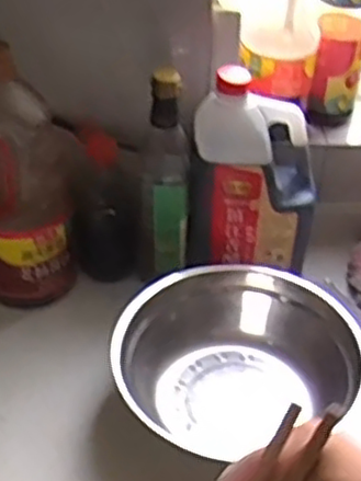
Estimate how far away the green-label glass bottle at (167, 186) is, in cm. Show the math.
Endpoints: (165, 67), (165, 274)
Actual size ≈ 23.7 cm
Apparent size = 274 - 67 = 207 px
Focal length ≈ 750 px
Depth = focal length × actual size / apparent size = 750 × 23.7 / 207 = 85.9 cm
